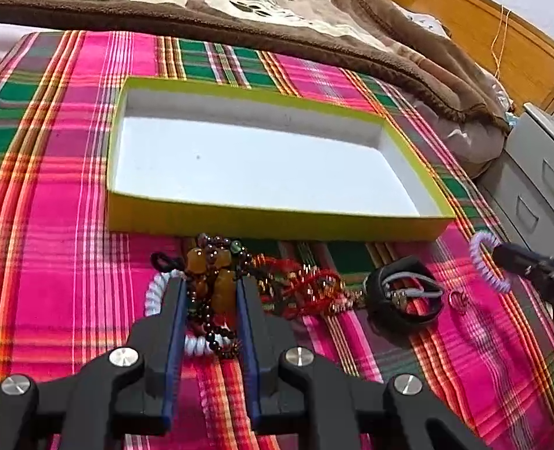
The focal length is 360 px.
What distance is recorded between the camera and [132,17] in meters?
0.490

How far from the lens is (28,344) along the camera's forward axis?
5.51 inches

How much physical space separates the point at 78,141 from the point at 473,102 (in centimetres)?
95.6

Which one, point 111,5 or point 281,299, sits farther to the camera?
point 111,5

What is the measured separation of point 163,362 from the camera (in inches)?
2.85

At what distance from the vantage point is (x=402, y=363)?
216mm

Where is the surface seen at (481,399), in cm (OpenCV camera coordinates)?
(15.9, 13.1, 21.3)

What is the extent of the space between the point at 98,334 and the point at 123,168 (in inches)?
5.07

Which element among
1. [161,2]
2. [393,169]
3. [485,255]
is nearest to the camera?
[485,255]

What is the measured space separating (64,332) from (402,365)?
0.667 ft

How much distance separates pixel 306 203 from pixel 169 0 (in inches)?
29.52

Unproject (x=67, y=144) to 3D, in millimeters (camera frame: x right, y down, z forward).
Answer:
(-161, -61, 237)

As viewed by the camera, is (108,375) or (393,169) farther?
(393,169)

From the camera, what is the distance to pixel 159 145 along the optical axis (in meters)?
0.270

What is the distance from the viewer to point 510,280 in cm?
24.5

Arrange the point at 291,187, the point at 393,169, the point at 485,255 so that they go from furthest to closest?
1. the point at 393,169
2. the point at 485,255
3. the point at 291,187

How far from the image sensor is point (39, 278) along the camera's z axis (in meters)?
0.165

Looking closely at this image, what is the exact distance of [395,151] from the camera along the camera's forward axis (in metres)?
0.369

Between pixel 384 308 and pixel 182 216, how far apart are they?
0.467 feet

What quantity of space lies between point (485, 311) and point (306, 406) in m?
0.284

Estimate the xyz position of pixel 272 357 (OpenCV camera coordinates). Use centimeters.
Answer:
(0.0, 3.1, 8.0)

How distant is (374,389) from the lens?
75 millimetres

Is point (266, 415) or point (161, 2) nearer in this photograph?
point (266, 415)
